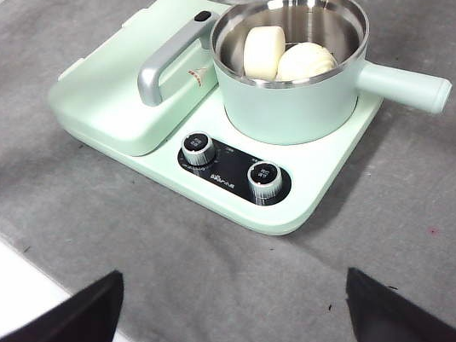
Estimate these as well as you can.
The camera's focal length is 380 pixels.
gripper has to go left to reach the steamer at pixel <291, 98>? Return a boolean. False
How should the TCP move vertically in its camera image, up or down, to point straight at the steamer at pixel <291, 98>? Up
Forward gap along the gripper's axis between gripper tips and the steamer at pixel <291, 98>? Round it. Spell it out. Twenty-six centimetres
